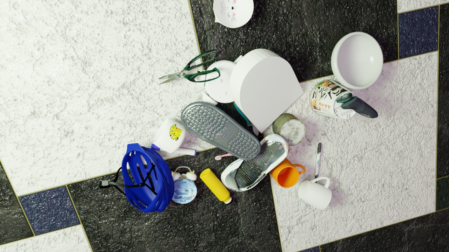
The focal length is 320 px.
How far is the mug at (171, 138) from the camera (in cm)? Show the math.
Opposite edges: (177, 121), (160, 150)
Real size parallel to the image plane ≈ 10.1 cm
Size in pixels = √((177 - 160)² + (150 - 121)²) = 34 px
Distance = focal length × real size / size in pixels = 320 × 10.1 / 34 = 95.1 cm
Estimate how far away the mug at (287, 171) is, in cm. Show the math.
Opposite edges: (278, 184), (301, 164)
Real size parallel to the image plane ≈ 10.2 cm
Size in pixels = √((301 - 278)² + (184 - 164)²) = 30 px
Distance = focal length × real size / size in pixels = 320 × 10.2 / 30 = 108.8 cm
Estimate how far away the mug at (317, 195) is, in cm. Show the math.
Opposite edges: (297, 193), (332, 193)
Real size parallel to the image plane ≈ 12.0 cm
Size in pixels = 332 - 297 = 35 px
Distance = focal length × real size / size in pixels = 320 × 12.0 / 35 = 109.7 cm
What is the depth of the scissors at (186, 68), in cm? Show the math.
Opposite edges: (159, 84), (217, 69)
Real size parallel to the image plane ≈ 17.8 cm
Size in pixels = √((217 - 159)² + (84 - 69)²) = 60 px
Distance = focal length × real size / size in pixels = 320 × 17.8 / 60 = 94.9 cm
